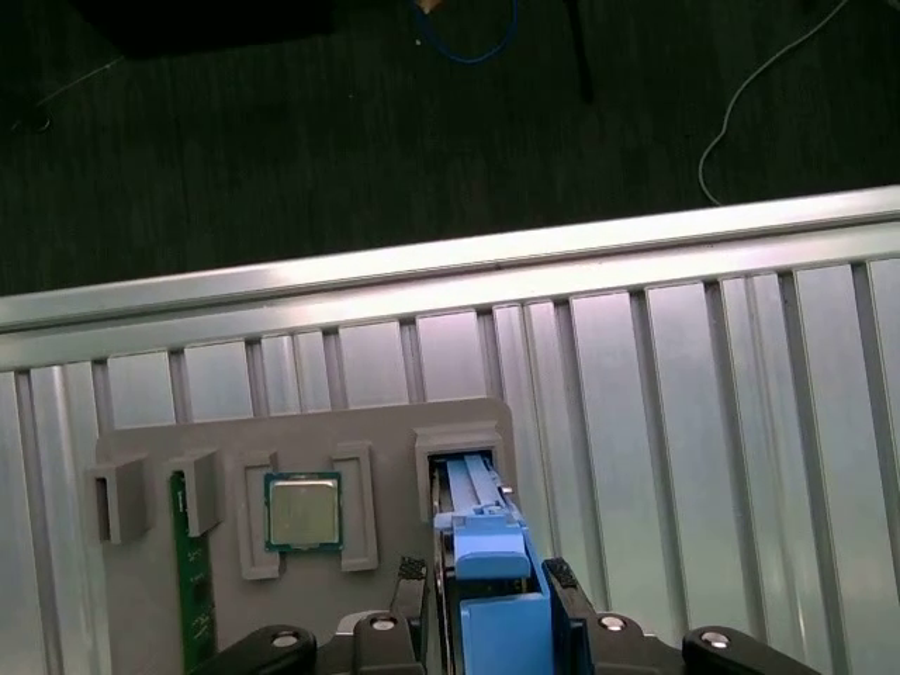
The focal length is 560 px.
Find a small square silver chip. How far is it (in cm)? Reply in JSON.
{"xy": [303, 508], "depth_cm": 25.8}
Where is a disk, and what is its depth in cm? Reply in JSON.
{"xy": [473, 485], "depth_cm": 19.6}
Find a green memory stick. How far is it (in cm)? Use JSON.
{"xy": [197, 584], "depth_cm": 25.6}
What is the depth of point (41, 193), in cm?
110.2
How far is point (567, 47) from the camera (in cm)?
112.6
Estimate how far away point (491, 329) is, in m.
0.286
